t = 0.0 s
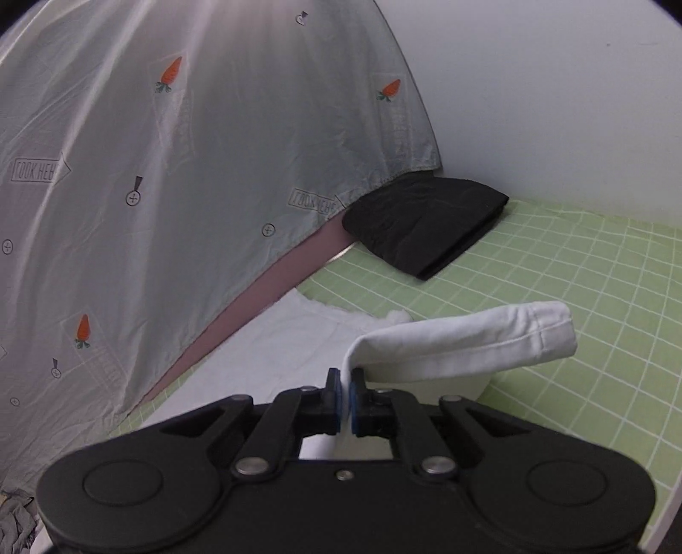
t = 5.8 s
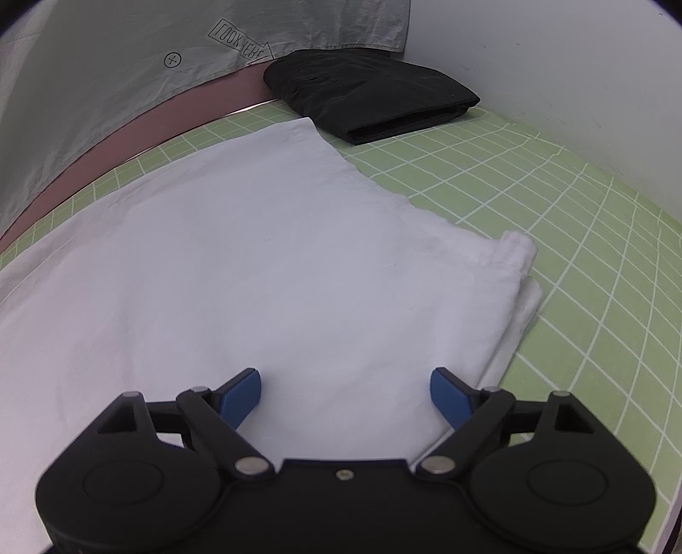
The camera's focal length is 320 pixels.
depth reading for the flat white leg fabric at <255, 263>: 19.6 centimetres
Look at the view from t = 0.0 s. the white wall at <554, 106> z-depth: 35.8 centimetres
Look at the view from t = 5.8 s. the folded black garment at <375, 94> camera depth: 34.5 centimetres
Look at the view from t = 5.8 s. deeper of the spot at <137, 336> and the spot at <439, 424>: the spot at <137, 336>
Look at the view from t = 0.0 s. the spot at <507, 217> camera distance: 51.8 centimetres
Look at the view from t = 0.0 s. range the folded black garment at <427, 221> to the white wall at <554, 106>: 31.1 centimetres
